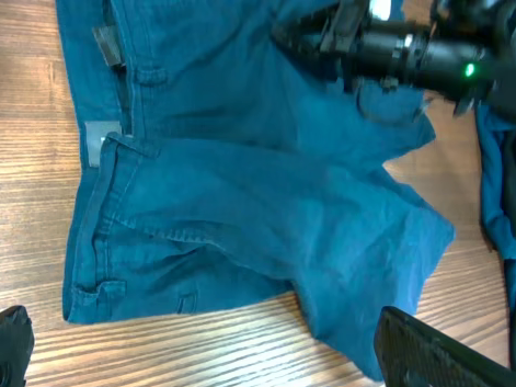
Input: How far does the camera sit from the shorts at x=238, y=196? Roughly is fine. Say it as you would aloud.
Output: Thirty-one centimetres.
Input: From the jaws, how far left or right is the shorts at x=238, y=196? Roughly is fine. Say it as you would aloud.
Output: Three centimetres right.
